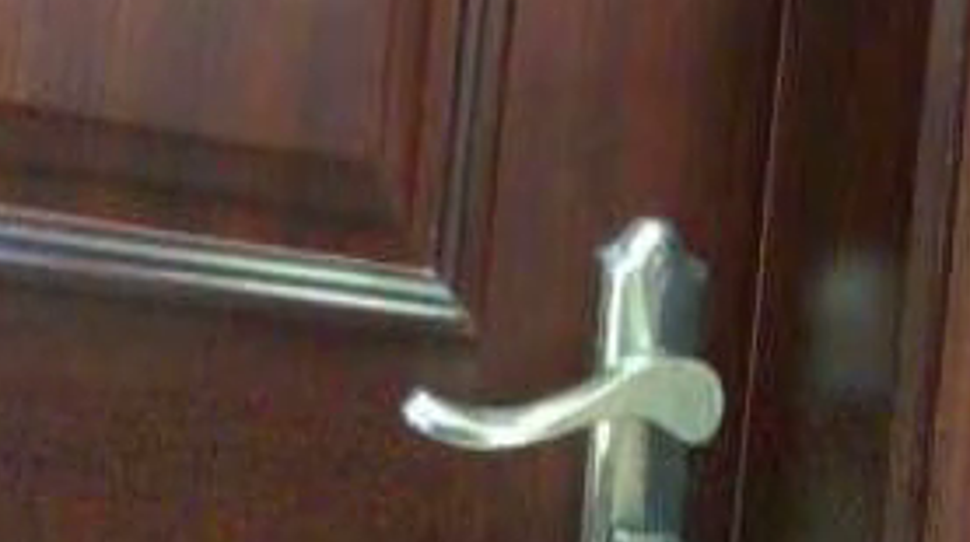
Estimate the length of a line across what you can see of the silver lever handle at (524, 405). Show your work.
Real span: about 12.0 cm
Endpoints: (404, 410), (722, 398)
Apparent span = sqrt((722 - 404)^2 + (410 - 398)^2) = 318 px
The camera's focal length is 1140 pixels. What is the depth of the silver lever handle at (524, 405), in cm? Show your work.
Distance from the camera = focal length * real span / apparent span = 1140 * 12.0 / 318 = 43.0 cm
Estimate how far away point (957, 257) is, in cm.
37.3
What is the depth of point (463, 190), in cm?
44.9
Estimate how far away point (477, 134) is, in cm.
44.9
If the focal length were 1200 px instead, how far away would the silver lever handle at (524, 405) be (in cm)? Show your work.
Distance from the camera = focal length * real span / apparent span = 1200 * 12.0 / 318 = 45.3 cm
